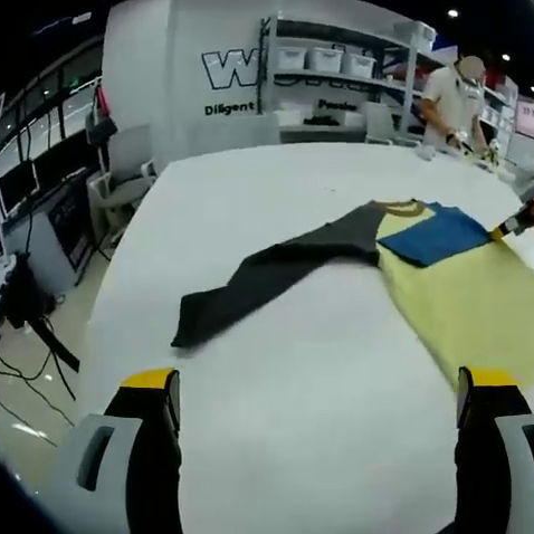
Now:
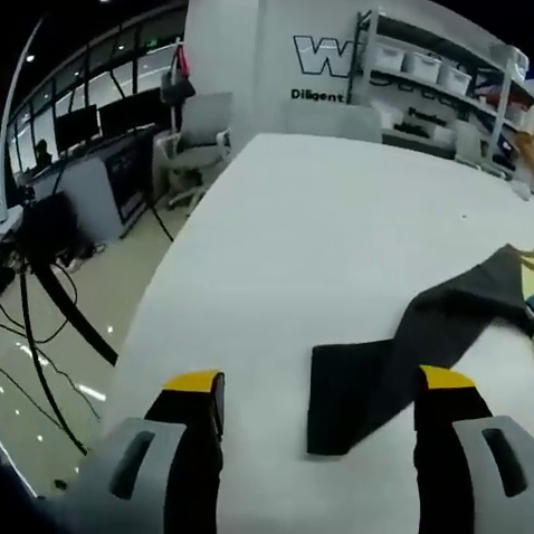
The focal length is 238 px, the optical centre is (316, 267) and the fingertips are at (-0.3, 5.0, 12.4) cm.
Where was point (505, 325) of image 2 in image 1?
[346, 262]
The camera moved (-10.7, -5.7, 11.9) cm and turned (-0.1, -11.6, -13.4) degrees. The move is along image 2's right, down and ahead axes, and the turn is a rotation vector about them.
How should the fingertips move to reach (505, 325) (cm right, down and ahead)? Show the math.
Same point in image 1: (346, 262)
Lens distortion: too large to triangulate
Depth ≈ 20.3 cm
Right of the camera ≈ 21.8 cm
Down from the camera ≈ 6.7 cm
From the fingertips = (right, down, depth) − fingertips = (21.8, 6.7, 20.3) − (-0.3, 5.0, 12.4) = (22.1, 1.7, 7.9) cm
Between the fingers? no
